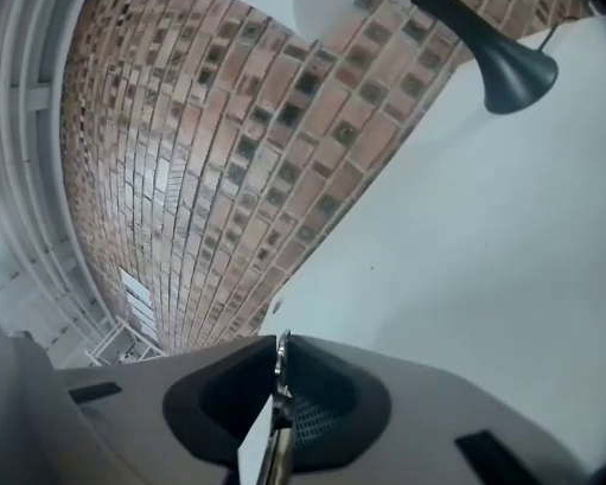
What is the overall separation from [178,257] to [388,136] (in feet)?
2.550

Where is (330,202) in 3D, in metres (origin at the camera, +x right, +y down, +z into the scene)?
(0.064, -0.093, 0.409)

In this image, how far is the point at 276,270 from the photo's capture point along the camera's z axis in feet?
1.785

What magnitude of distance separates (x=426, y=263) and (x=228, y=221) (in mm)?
479

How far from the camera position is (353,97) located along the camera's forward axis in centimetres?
29.0

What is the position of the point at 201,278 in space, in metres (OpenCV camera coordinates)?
(-0.406, 0.145, 0.641)

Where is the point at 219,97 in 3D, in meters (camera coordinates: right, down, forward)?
(-0.184, -0.336, 0.317)

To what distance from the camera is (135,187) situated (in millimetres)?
476

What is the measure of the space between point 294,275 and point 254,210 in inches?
8.60

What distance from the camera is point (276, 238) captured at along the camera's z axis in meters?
0.486

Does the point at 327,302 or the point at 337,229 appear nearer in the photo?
the point at 327,302

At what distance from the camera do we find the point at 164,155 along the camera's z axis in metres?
0.405

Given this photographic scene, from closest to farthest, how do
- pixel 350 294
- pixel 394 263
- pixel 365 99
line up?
pixel 394 263 < pixel 350 294 < pixel 365 99

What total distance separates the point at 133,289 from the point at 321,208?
1342 millimetres

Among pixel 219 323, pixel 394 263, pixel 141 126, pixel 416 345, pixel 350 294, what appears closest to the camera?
pixel 416 345

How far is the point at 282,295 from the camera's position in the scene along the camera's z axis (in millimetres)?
501

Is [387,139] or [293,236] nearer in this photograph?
[387,139]

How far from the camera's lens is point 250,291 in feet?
2.024

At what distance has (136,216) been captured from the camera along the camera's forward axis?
54.4 centimetres

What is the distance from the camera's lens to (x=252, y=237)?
0.500m

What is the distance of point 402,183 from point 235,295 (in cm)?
64.8

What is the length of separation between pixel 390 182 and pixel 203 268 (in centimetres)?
64.8
